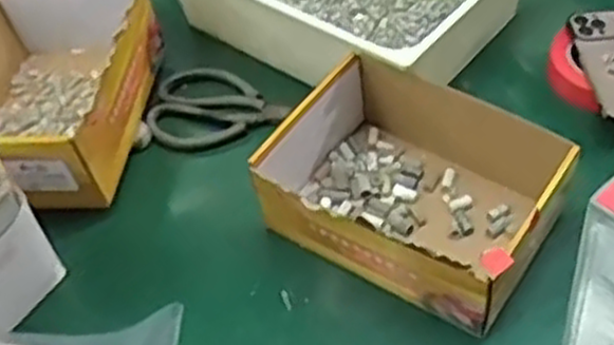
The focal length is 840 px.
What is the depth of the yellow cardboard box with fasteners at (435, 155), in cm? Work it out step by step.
Opposite edges: (283, 120), (541, 248)
Actual size ≈ 25.7 cm
Apparent size = √((541 − 283)² + (248 − 120)²) = 288 px
Distance = focal length × actual size ÷ apparent size = 840 × 25.7 ÷ 288 = 75.0 cm
